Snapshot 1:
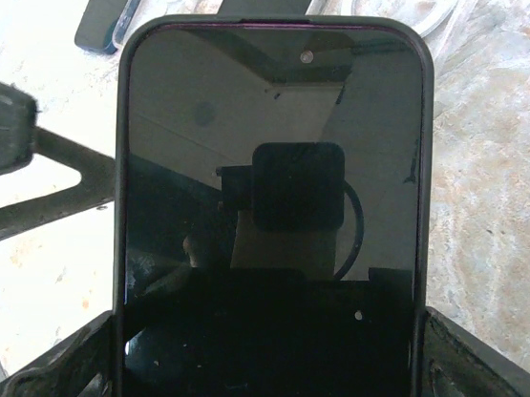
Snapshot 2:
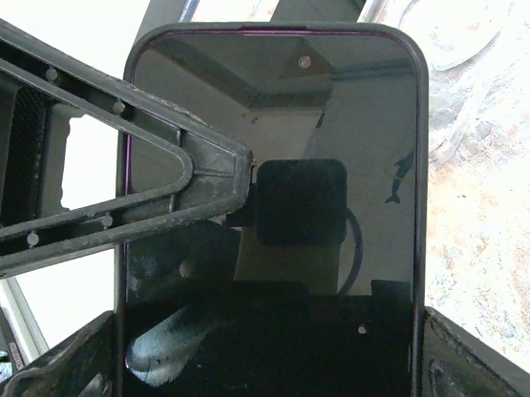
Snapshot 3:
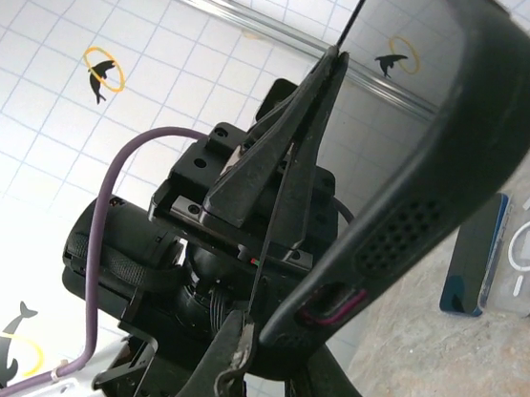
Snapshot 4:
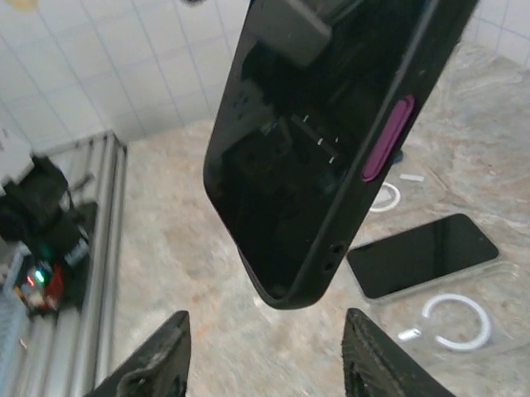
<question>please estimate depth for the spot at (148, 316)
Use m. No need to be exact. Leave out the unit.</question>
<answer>0.42</answer>
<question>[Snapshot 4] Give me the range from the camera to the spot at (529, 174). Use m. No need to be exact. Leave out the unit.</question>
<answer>0.46</answer>
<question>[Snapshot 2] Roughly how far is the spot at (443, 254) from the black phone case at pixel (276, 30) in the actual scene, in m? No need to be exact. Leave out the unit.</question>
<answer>0.12</answer>
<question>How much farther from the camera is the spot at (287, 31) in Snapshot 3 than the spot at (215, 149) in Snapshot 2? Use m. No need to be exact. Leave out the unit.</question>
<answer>0.70</answer>
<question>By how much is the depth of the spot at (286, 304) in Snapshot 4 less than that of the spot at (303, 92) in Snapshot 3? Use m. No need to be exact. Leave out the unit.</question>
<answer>0.05</answer>
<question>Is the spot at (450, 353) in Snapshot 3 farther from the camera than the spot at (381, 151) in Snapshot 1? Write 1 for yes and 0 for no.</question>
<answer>1</answer>
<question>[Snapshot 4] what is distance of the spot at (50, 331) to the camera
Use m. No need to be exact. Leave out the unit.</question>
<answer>0.43</answer>
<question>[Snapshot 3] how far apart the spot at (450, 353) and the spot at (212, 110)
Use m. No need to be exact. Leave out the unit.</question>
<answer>0.59</answer>
